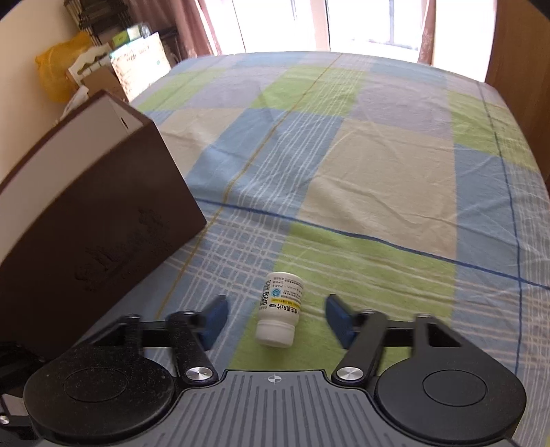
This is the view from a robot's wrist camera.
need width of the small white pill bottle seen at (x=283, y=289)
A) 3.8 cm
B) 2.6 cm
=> B
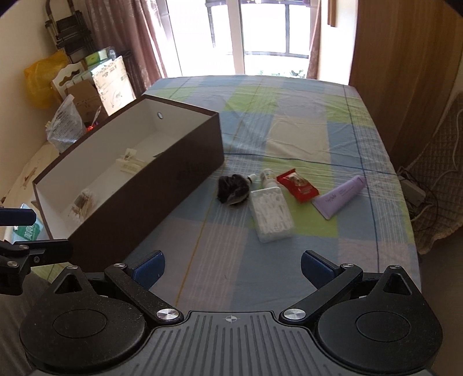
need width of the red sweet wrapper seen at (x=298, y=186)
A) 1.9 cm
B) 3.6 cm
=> B
